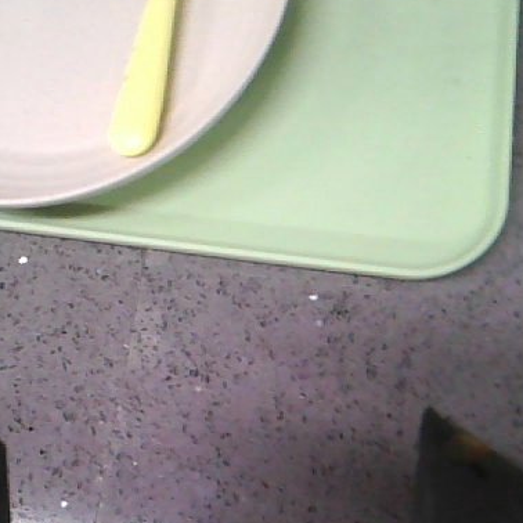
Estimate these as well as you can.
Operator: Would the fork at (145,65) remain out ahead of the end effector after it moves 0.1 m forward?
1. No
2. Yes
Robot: 2
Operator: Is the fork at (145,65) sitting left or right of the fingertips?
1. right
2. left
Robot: 2
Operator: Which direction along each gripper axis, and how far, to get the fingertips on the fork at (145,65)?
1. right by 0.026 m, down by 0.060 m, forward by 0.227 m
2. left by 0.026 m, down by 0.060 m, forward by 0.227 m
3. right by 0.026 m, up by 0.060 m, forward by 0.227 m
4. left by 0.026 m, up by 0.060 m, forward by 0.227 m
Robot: 4
